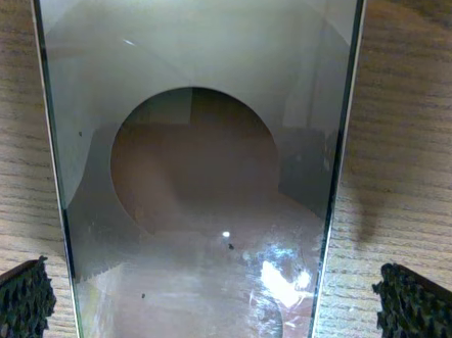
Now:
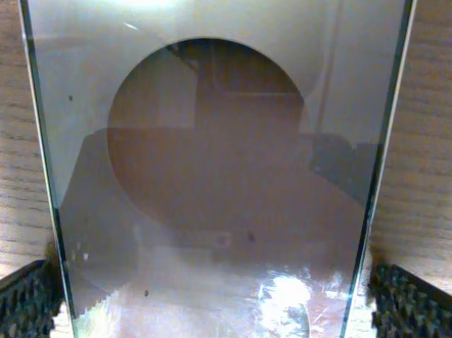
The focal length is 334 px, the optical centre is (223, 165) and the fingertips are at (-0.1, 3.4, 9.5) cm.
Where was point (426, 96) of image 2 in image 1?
[375, 128]
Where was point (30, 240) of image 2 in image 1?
[41, 235]
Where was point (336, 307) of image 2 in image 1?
[305, 305]
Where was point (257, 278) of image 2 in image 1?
[237, 281]
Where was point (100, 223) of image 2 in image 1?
[104, 220]
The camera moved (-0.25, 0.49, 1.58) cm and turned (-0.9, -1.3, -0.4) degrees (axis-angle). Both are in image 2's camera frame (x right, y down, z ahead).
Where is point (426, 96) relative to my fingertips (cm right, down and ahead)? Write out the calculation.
In image 1: (375, 128)
Lens distortion: small
With the camera's turn undone = (375, 128) rotated by (0.9, 1.3, 0.4) degrees = (385, 123)
Parallax in x = 385 − 426 = -41 px
Pixels from centre = 385 − 223 = 162 px
Depth = (focal length × move right − pixels from centre × move ahead) ÷ parallax = (334 × (-0.25) − 162 × 1.58) ÷ (-41) = (-83.5 − 255.96) ÷ (-41) = -339.46 ÷ (-41) = 8.3 cm
Right of the camera = (x − centre x) × depth ÷ focal length = (426 − 223) × 8.3 ÷ 334 = 5.0 cm
Down from the camera = (y − centre y) × depth ÷ focal length = (96 − 165) × 8.3 ÷ 334 = -1.7 cm
From the fingertips = (right, down, depth) − fingertips = (5.0, -1.7, 8.3) − (-0.1, 3.4, 9.5) = (5.1, -5.1, -1.2) cm
Between the fingers? no
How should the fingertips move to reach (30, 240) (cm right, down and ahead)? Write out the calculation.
In image 1: (41, 235)
Lens distortion: small
With the camera's turn undone = (41, 235) rotated by (0.9, 1.3, 0.4) degrees = (51, 228)
Parallax in x = 51 − 30 = 21 px
Pixels from centre = 51 − 223 = -172 px
Depth = (focal length × move right − pixels from centre × move ahead) ÷ parallax = (334 × (-0.25) − (-172) × 1.58) ÷ 21 = (-83.5 − (-271.76)) ÷ 21 = 188.26 ÷ 21 = 9.0 cm
Right of the camera = (x − centre x) × depth ÷ focal length = (30 − 223) × 9.0 ÷ 334 = -5.2 cm
Down from the camera = (y − centre y) × depth ÷ focal length = (240 − 165) × 9.0 ÷ 334 = 2.0 cm
From the fingertips = (right, down, depth) − fingertips = (-5.2, 2.0, 9.0) − (-0.1, 3.4, 9.5) = (-5.1, -1.4, -0.5) cm
Between the fingers? no
